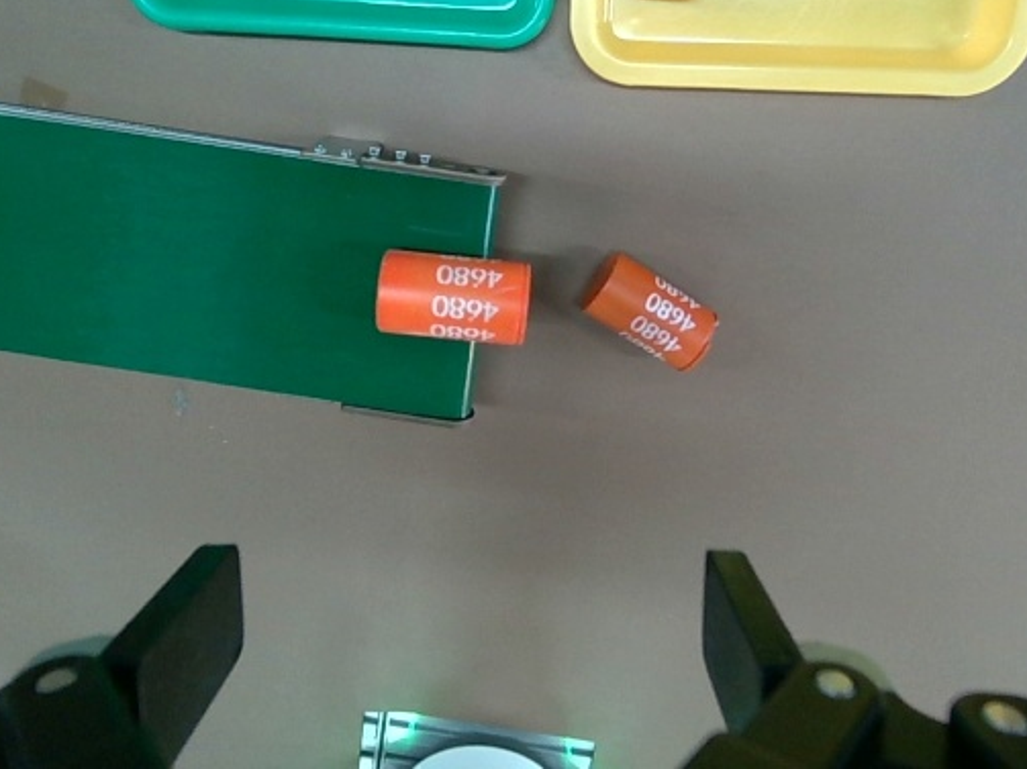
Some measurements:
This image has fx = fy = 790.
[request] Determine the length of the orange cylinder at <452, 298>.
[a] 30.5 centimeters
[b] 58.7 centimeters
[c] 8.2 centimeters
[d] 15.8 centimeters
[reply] [c] 8.2 centimeters
